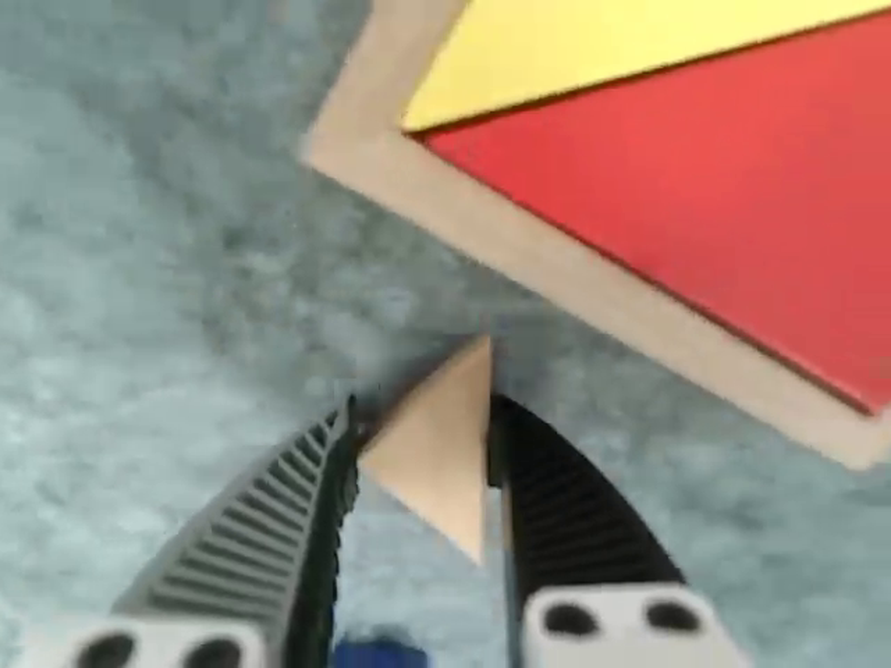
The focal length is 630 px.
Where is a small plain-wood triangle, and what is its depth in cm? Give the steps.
Position in the image: (439, 452)
Opposite edges: (366, 443), (485, 449)
Apparent size = √((485 − 366)² + (449 − 443)²) = 119 px
Physical size ≈ 2.1 cm
Depth = focal length × physical size ÷ apparent size = 630 × 2.1 ÷ 119 = 11.1 cm
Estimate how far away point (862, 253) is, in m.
0.096
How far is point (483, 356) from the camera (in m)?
0.104
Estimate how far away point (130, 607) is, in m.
0.077
